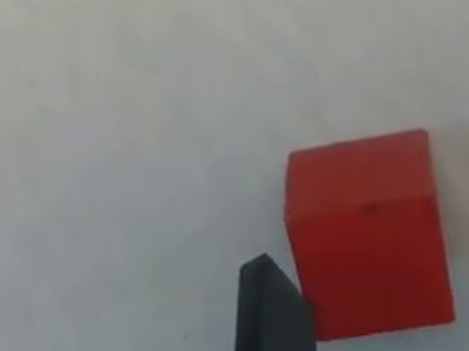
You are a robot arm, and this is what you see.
Query: For a two-finger grasp, how wide is the red block? Roughly is fine. Say it as you would aloud.
Result: Five centimetres.
Query: At what distance from the camera does the red block appear? Roughly is fine. Say it as you would aloud.
Result: Thirty-seven centimetres.
